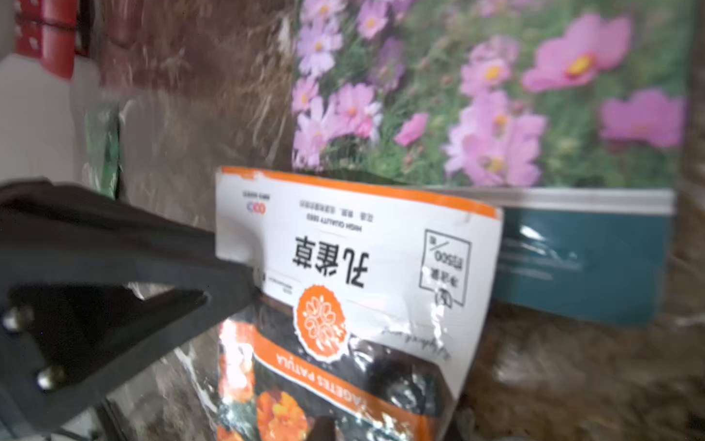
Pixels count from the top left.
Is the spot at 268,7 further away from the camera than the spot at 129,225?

yes

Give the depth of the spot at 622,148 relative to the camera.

around 0.057 m

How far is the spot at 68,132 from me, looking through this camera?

around 0.604 m

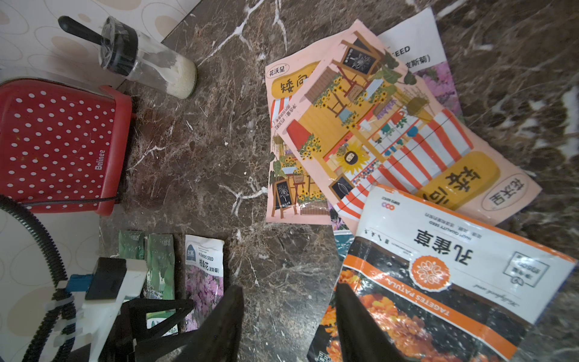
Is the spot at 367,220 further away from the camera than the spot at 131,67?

no

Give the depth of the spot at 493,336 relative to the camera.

around 0.132 m

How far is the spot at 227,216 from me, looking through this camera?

around 0.282 m

